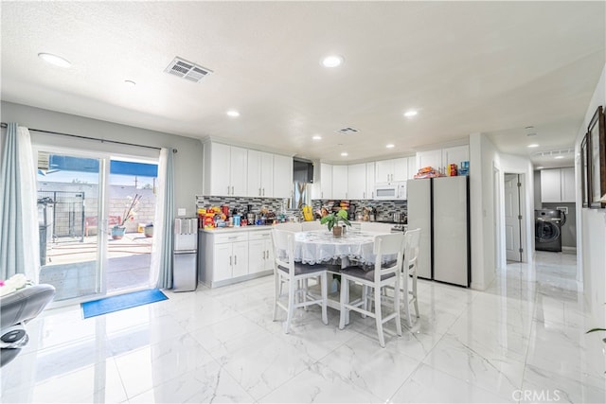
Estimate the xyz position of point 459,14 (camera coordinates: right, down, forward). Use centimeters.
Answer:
(91, -109, 144)

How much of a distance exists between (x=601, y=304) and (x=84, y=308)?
5.50 m

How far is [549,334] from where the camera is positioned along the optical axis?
8.07 ft

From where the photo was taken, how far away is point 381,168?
18.3 feet

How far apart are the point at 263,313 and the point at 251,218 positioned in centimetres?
221

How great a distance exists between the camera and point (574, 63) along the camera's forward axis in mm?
1954

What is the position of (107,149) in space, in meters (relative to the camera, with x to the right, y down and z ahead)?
(-2.68, -0.73, 3.40)

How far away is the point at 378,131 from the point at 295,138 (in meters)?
1.33

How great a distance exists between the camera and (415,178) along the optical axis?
174 inches

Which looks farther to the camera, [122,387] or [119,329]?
[119,329]

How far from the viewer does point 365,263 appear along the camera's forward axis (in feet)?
9.16

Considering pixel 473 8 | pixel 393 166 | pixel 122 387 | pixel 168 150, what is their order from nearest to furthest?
pixel 473 8 → pixel 122 387 → pixel 168 150 → pixel 393 166

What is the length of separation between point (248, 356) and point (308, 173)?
14.0 feet

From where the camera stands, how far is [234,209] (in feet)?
15.4

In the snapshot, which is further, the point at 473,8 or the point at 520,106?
the point at 520,106

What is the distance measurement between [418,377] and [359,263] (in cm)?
128

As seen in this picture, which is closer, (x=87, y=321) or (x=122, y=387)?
(x=122, y=387)

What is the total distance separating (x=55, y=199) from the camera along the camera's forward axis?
3.20 meters

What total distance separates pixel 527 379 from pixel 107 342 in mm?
3539

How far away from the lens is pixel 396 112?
2959 mm

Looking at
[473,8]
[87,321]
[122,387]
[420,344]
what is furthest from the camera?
[87,321]

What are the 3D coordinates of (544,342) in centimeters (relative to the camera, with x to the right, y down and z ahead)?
(225, 131, 230)

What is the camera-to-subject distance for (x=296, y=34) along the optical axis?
1.63 m
